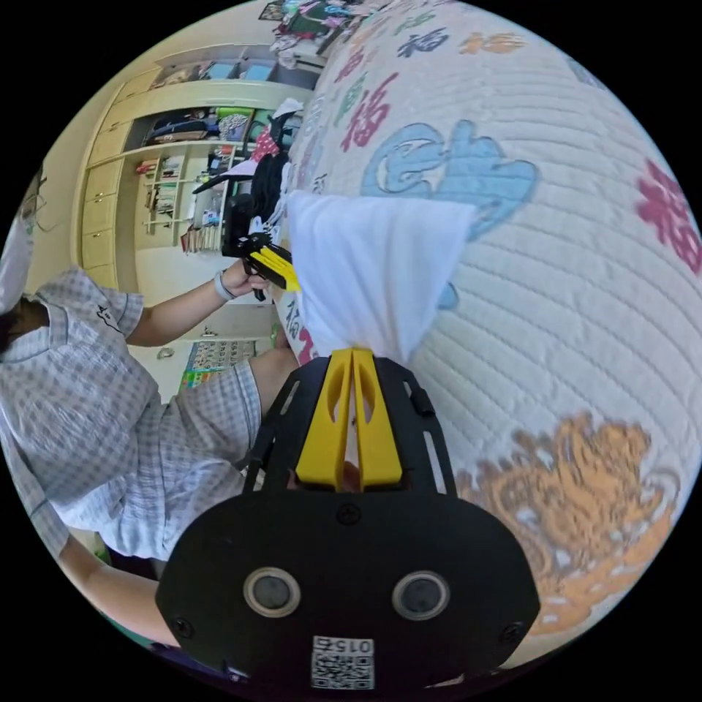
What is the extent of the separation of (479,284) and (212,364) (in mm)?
1940

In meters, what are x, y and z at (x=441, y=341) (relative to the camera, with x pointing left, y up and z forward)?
(-0.045, 0.007, 0.098)

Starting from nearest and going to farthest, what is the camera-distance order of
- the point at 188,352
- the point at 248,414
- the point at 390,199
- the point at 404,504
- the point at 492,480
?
the point at 404,504, the point at 492,480, the point at 390,199, the point at 248,414, the point at 188,352

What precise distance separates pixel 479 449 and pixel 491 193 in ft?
0.38

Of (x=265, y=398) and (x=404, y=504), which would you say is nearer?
(x=404, y=504)

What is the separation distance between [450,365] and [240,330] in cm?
233.5

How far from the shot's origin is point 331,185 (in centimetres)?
19.1

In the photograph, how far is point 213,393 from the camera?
14.73 inches

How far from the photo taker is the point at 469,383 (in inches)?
3.29

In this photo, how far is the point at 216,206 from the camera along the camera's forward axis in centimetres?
148.6

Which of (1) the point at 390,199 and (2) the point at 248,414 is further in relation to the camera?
(2) the point at 248,414

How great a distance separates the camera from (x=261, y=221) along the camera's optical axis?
1.809 feet

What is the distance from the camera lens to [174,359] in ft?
4.63

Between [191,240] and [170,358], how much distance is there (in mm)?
1146

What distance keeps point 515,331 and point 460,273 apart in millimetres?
37

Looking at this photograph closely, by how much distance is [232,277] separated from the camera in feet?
1.05

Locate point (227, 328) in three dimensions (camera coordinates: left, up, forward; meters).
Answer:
(1.366, 0.292, 2.003)

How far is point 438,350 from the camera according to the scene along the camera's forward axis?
0.10 m

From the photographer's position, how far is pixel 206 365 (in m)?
1.51

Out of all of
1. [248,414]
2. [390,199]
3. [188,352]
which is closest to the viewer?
[390,199]

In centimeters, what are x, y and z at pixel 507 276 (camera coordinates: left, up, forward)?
(-6.1, 3.1, 6.4)

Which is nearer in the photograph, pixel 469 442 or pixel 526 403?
pixel 526 403

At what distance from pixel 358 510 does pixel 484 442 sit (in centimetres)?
6.6
